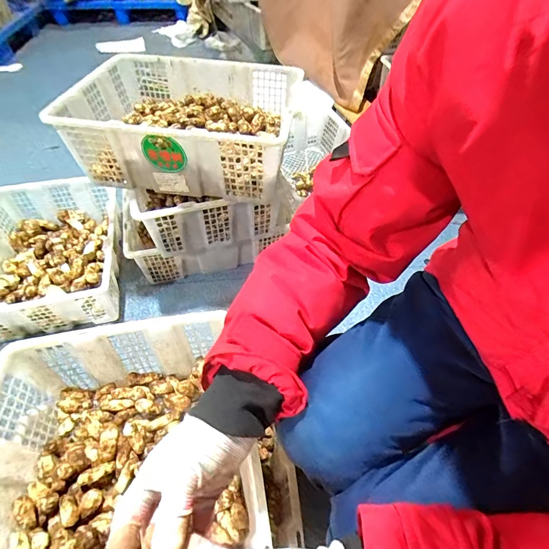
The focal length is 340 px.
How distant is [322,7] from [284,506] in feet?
5.052

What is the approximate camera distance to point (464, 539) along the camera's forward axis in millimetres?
211

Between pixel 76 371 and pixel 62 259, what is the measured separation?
1.560 feet

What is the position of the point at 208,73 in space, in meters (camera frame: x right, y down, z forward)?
(-0.158, -0.482, 0.809)

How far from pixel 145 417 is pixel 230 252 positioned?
462mm

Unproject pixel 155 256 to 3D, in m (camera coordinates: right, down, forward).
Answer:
(-0.307, -0.046, 0.872)

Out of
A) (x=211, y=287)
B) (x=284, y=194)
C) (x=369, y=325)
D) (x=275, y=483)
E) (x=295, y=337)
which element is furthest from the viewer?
(x=211, y=287)

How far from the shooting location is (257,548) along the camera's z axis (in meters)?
0.384

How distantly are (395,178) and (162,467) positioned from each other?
31.3 cm

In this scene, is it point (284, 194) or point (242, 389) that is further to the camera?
point (284, 194)

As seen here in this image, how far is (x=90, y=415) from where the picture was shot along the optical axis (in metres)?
0.566

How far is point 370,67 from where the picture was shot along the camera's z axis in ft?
4.228

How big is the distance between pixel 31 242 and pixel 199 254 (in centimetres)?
51.4

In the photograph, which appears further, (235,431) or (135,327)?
(135,327)

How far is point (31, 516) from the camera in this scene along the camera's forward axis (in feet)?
1.526

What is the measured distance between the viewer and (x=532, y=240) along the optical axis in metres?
0.202

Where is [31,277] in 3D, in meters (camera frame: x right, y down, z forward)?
(-0.659, 0.007, 0.917)

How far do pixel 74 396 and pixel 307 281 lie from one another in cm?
49.2

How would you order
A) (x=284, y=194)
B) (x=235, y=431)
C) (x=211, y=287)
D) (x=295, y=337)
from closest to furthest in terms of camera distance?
(x=235, y=431), (x=295, y=337), (x=284, y=194), (x=211, y=287)

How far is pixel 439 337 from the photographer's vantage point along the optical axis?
363 millimetres

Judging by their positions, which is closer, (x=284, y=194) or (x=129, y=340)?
(x=129, y=340)

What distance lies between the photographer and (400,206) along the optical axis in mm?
296

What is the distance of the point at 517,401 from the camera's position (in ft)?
1.078
